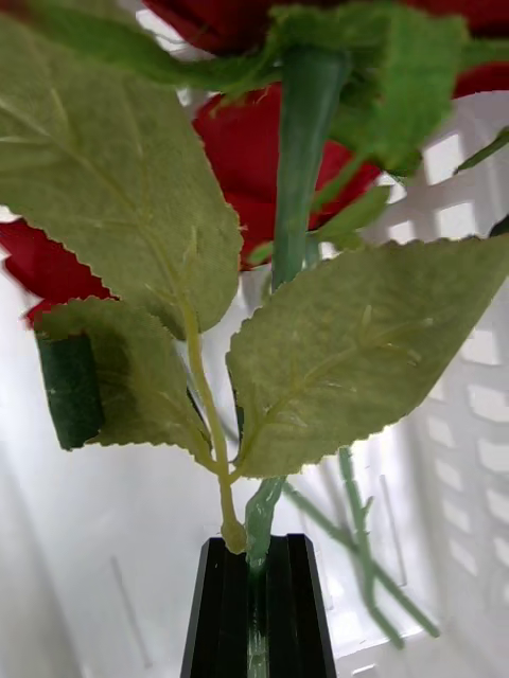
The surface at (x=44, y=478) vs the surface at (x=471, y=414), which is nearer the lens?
the surface at (x=471, y=414)

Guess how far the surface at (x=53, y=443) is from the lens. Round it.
22 cm

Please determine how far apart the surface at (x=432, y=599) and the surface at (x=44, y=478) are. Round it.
24 cm

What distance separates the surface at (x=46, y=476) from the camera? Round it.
22 cm

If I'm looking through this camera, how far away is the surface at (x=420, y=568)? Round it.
25 cm

